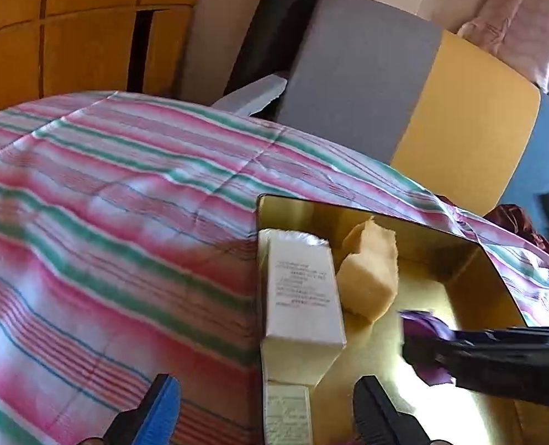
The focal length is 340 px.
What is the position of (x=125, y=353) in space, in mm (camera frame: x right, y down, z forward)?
(-104, 87, 206)

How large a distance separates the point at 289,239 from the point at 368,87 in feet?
2.73

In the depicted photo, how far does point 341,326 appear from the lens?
0.666 feet

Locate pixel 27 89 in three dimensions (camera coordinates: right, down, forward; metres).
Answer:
(-0.560, -0.348, 0.598)

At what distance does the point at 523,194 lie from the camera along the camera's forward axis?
35.09 inches

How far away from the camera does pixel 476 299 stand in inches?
13.43

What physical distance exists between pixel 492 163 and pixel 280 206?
902mm

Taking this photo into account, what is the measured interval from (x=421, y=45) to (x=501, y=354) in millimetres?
996

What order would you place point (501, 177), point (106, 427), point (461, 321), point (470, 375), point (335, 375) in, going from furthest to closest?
point (501, 177)
point (461, 321)
point (335, 375)
point (106, 427)
point (470, 375)

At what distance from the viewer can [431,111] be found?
89.7cm

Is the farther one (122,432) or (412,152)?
(412,152)

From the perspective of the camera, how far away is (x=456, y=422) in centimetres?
21.8

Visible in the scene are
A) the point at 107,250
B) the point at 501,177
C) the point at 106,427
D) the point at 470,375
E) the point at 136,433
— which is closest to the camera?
the point at 136,433

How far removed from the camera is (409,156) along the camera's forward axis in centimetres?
96.2

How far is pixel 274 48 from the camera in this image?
1.00m

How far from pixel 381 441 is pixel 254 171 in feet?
1.29

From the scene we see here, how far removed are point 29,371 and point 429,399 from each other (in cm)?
30.9

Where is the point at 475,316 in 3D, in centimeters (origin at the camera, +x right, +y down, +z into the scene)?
(23.4, 9.7, 33.1)

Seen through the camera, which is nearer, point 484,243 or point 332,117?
point 484,243

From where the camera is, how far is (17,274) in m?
0.22

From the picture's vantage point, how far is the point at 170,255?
0.29 m
